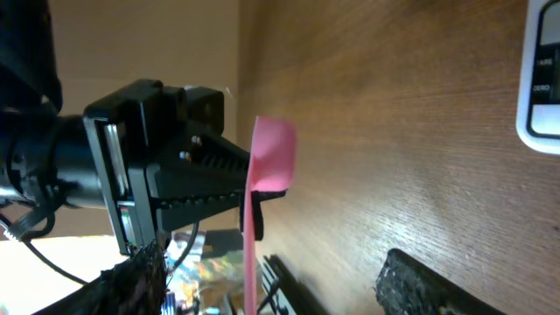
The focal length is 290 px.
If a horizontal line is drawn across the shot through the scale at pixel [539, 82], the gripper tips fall below it.
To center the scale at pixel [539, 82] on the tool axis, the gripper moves 11.4 cm right and 5.0 cm up.
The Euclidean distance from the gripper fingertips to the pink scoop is 7.5 cm.
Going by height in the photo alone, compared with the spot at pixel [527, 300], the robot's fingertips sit higher.
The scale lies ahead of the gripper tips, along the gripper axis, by 5.4 cm.
